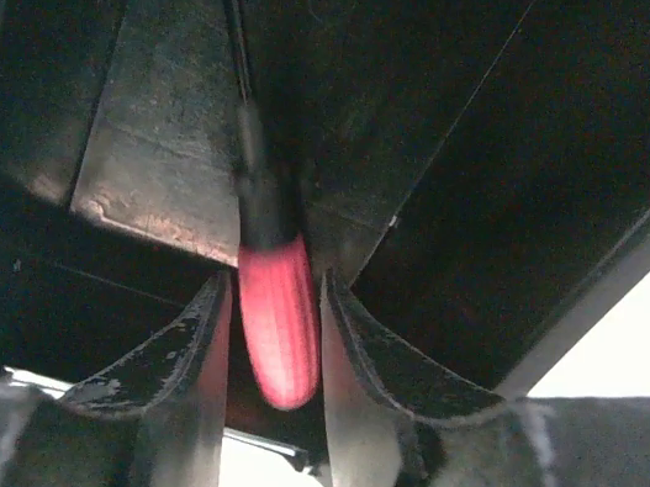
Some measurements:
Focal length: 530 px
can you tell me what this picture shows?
a close, blurry view of a gripper's two fingers around a tool with a red and black handle and a thin shaft, over a dark, scuffed surface.

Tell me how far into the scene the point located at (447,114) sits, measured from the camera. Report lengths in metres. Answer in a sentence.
Seen from the camera, the point located at (447,114) lies at a depth of 0.165 metres.

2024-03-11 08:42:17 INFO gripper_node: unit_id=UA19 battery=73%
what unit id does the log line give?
the unit id in the log is UA19.

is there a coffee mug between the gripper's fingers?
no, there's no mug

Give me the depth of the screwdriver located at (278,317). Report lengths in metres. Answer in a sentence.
Looking through the camera, the screwdriver located at (278,317) is about 0.156 metres away.

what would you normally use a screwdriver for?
turning screws

